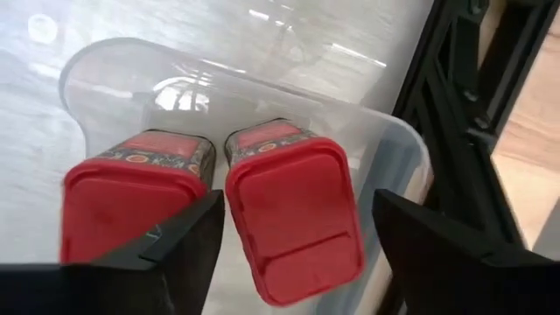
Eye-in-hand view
**By how much, and which way, is the red paprika tin seen at (289,184) off to the side of the gripper?**
left: 6mm

